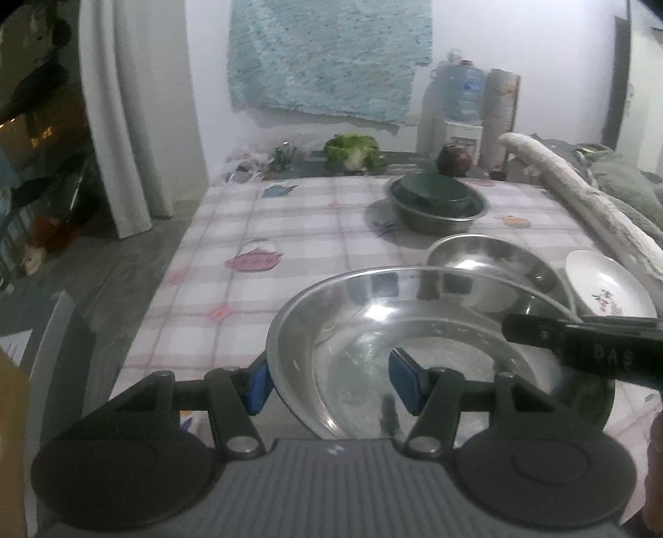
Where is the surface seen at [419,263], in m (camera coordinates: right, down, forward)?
(0.110, -0.024, 0.394)

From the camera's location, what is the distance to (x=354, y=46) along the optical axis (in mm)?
1596

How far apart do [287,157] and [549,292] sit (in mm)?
1865

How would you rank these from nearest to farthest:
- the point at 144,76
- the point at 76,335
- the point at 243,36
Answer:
the point at 76,335 < the point at 144,76 < the point at 243,36

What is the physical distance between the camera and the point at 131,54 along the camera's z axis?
0.923 meters

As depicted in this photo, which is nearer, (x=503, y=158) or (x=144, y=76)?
(x=144, y=76)

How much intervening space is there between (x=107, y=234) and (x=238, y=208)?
1.491 metres

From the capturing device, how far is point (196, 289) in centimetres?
36.3

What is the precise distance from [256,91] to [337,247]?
192.2 centimetres

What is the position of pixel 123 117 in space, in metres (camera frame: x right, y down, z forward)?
(-1.017, -0.794, 1.069)

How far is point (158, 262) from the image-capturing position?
1222 millimetres

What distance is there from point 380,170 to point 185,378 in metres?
0.666

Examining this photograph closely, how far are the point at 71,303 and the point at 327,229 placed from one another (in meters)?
0.590

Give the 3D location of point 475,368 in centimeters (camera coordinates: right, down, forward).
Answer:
(8.6, 5.3, 17.2)

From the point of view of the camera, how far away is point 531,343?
15.4 centimetres

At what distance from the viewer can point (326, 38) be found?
61.35 inches

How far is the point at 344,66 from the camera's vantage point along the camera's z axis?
1.691 metres

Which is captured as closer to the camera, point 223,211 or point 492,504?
point 492,504

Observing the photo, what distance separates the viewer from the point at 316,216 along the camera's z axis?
0.491 meters

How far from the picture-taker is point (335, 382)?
0.160 meters

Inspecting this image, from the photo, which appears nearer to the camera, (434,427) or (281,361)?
(434,427)

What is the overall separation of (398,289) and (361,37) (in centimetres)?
210.4

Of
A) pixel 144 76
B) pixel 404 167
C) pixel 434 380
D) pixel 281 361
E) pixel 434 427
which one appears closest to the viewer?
pixel 434 427
